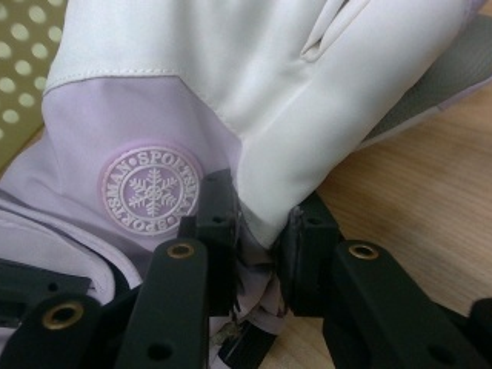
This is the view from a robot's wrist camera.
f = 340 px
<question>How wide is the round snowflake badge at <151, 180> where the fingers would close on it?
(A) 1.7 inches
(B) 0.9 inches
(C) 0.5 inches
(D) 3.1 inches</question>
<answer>(B)</answer>
